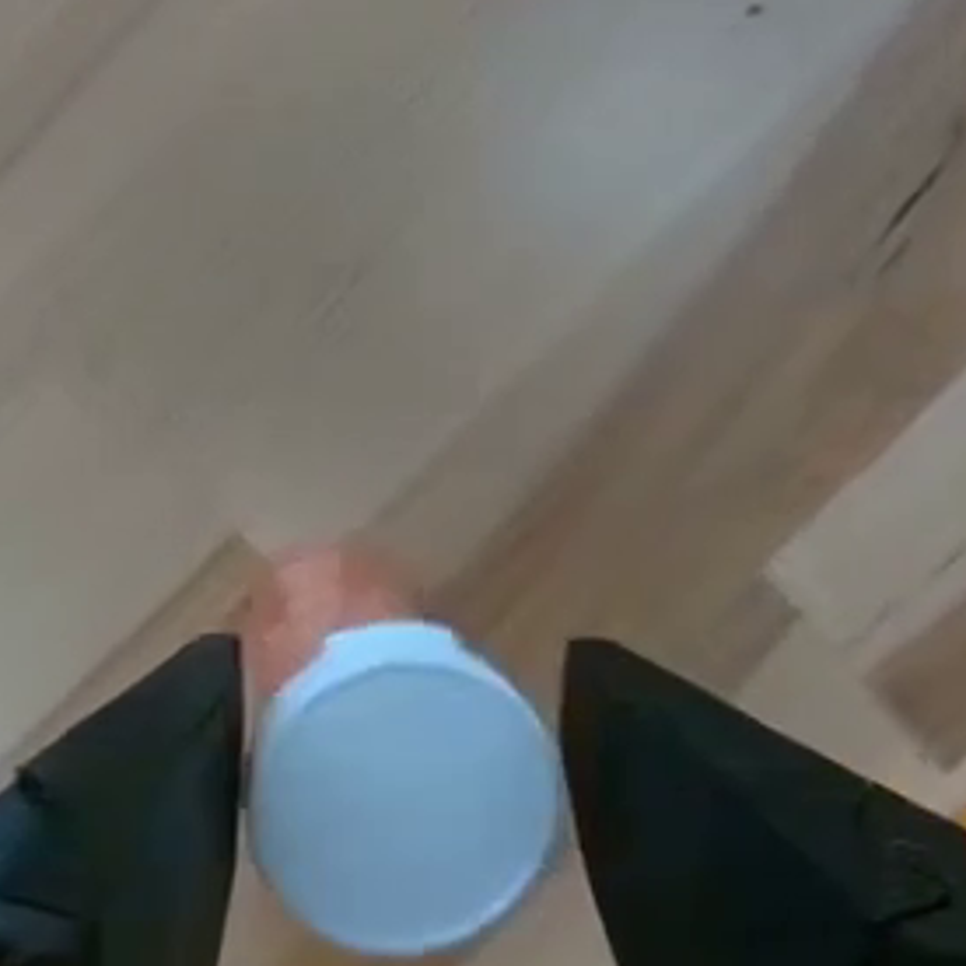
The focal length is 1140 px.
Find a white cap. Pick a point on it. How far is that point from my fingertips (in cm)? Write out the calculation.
Where the fingertips would meet: pixel (425, 695), depth: about 11.0 cm
White cap: pixel (407, 764), depth: about 8.5 cm
Ahead = object depth - fingertip depth = 8.5 - 11.0 = -2.5 cm
Right of the fingertips: about -0.4 cm
Down from the fingertips: about 0.1 cm
Total distance = sqrt(ahead^2 + right^2 + down^2) = sqrt((-2.5)^2 + (-0.4)^2 + 0.1^2) = 2.5 cm
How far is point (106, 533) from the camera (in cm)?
15.2
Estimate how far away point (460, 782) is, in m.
0.085
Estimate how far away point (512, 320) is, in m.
0.152
